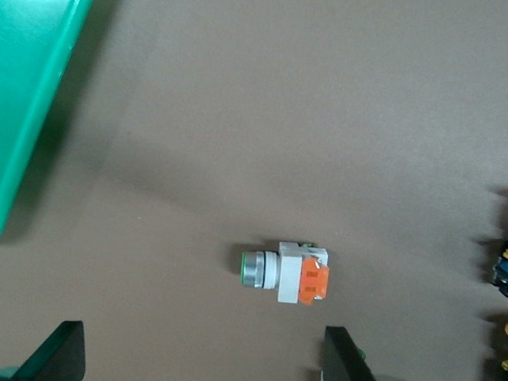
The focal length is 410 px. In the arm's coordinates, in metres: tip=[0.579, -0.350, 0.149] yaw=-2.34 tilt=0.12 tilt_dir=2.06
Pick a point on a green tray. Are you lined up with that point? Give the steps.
Green tray: at (18, 147)
Going straight down, the gripper lands at: (224, 234)
Gap right in the image ≈ -0.137 m
Gap up in the image ≈ 0.072 m
Image right, in the arm's axes = (cos(yaw), sin(yaw)) = (cos(-2.34), sin(-2.34)) = (-0.696, -0.718)
Image up, in the arm's axes = (-sin(yaw), cos(yaw)) = (0.718, -0.696)
Move = gap right × image right + gap up × image up = -0.137 × (-0.696, -0.718) + 0.072 × (0.718, -0.696) = (0.147, 0.048) m
New position = tip + move = (0.579, -0.350) + (0.147, 0.048) = (0.726, -0.302) m
Length of the move = √(0.147² + 0.048²) = 0.155 m
Lined up (within 0.02 m)? 0.155 ≥ 0.02, so no
